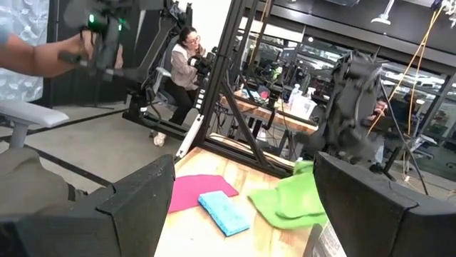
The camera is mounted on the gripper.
- tip-to-blue sponge offset: Left 0 centimetres, down 27 centimetres, forward 25 centimetres.
